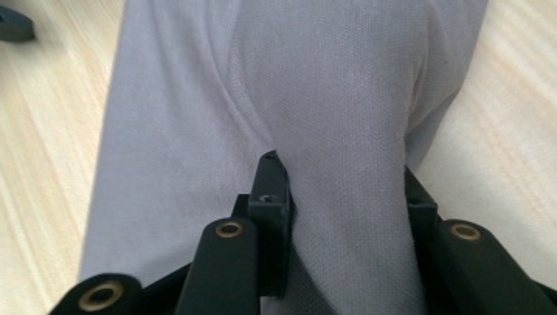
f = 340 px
> How far into the scene is point (x=402, y=109), counting from the camera?
[1] 13 inches [2] 7 inches [3] 3 inches [4] 27 inches
[3] 3 inches
> If I'm looking through this camera, how far away is the cloth seen at (x=300, y=81)?
[1] 4 inches [2] 2 inches
[1] 4 inches
> How far off is point (x=393, y=314) from whoever took this picture?
[1] 3 inches [2] 1 inch
[1] 3 inches
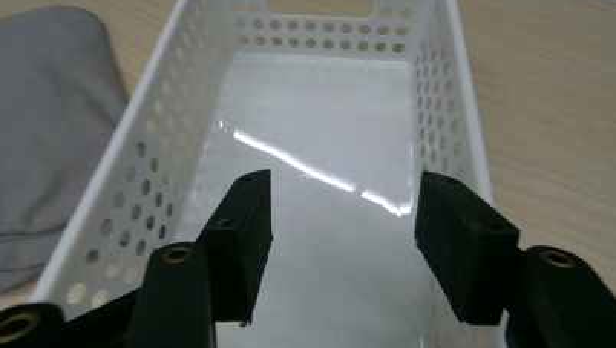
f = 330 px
> How far into the scene is point (x=468, y=124), counting from the camera?
[1] 15 inches [2] 9 inches [3] 6 inches [4] 4 inches
[3] 6 inches
> If I'm looking through this camera, how far away is the basket wall seen at (x=163, y=140)?
[1] 4 inches [2] 8 inches
[2] 8 inches
> How far off is point (x=3, y=140) from whoever took this picture?
[1] 8 inches [2] 17 inches
[1] 8 inches
